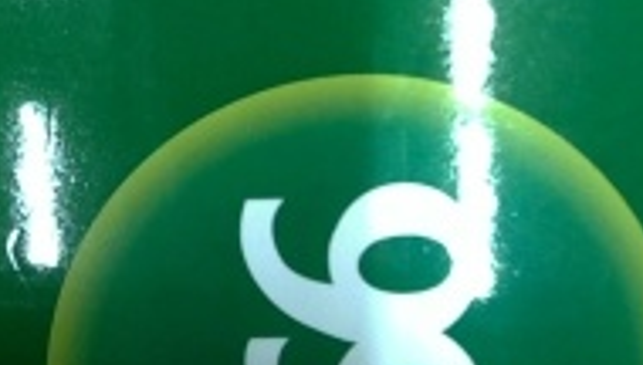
What depth would a depth sensor at the camera report for the glossy green cardboard packet @ <357, 184>?
6.6 cm
What's the spatial distance between the glossy green cardboard packet @ <357, 184> and the point at <465, 140>?
1.0 cm
How far does the point at <553, 180> sit from the point at <485, 245>?
0.8 cm
How long would a straight line from the point at <614, 11> to the point at <570, 292> be?
2.5 cm
What's the range from the camera to the point at <485, 245>?
6.7 cm
depth of the point at <492, 346>
6.9 cm
Estimate the distance between the camera and the point at <465, 140>.
6.6 cm
please estimate depth for the point at <553, 180>
6.7 cm
